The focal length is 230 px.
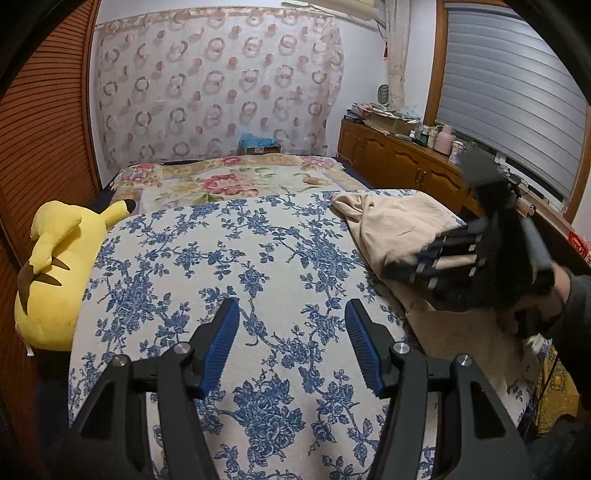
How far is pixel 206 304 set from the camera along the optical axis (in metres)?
0.201

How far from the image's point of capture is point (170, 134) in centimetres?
156.9

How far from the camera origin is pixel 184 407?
0.047 meters

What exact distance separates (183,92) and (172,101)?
0.383 ft

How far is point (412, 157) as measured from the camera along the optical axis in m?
1.375

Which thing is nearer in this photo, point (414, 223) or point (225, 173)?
point (414, 223)

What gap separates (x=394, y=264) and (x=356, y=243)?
0.260 feet

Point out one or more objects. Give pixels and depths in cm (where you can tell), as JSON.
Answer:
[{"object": "crumpled beige garment", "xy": [392, 222], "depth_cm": 34.1}, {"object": "blue-flowered bed cover", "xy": [222, 259], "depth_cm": 25.3}, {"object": "flowered blanket", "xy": [229, 181], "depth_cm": 106.9}, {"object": "cluttered wooden cabinet", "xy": [399, 159], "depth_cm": 149.3}, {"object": "wooden wardrobe", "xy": [44, 129]}, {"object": "yellow plush toy", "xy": [55, 266]}]

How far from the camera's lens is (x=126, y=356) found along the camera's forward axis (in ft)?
0.202

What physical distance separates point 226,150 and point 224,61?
84.1cm

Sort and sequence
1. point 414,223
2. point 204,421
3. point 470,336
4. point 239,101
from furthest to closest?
point 239,101, point 414,223, point 470,336, point 204,421

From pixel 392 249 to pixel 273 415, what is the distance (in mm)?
234

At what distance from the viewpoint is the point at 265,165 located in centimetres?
127.6

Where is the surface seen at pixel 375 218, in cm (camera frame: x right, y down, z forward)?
(12.9, -4.2, 33.7)

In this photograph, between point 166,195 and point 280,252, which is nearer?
point 280,252

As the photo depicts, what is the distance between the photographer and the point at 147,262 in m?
0.232

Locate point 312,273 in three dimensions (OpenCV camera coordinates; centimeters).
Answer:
(2.2, 3.0, 25.0)

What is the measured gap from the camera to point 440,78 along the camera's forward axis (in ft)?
4.048
